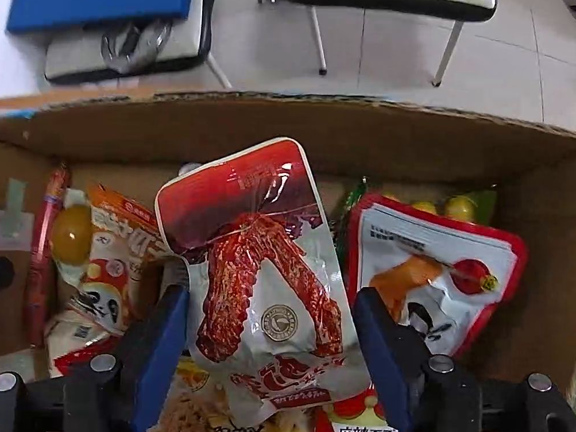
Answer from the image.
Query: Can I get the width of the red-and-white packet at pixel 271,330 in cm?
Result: 5.1 cm
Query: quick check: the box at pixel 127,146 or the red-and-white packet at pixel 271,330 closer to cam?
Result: the red-and-white packet
